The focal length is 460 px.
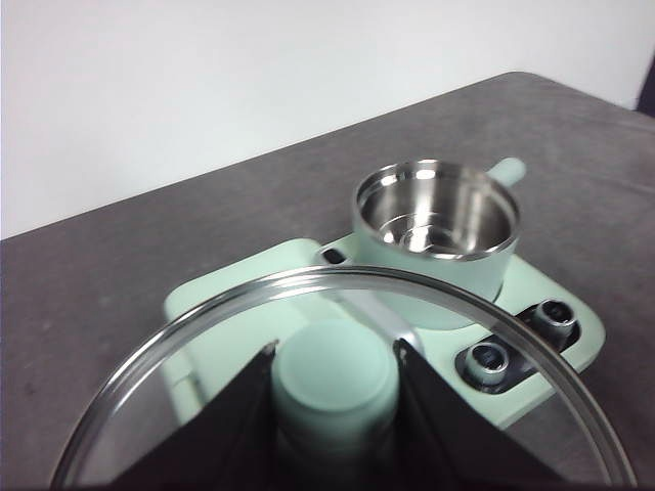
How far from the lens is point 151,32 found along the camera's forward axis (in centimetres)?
60.1

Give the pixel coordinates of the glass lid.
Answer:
[204,327]

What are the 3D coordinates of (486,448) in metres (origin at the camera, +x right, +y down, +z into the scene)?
(0.024, 0.032, 0.074)

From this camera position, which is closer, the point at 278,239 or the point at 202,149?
the point at 278,239

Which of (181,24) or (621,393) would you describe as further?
(181,24)

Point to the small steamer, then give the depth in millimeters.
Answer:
(437, 226), 519 millimeters

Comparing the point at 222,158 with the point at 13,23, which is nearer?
the point at 13,23

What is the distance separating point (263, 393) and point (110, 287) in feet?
1.75

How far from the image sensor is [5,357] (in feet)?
1.61

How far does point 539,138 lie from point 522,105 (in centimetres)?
13.4

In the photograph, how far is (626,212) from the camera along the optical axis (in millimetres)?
657

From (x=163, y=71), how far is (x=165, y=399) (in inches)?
17.97

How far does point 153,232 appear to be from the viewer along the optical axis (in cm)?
64.6

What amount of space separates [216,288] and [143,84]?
13.88 inches

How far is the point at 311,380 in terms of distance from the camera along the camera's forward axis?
3.99 inches

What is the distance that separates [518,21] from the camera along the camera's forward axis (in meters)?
0.98

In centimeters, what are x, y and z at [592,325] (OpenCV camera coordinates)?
(23.8, 7.4, 43.4)

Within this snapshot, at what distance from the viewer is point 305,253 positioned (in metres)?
0.48

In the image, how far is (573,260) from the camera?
0.58 metres
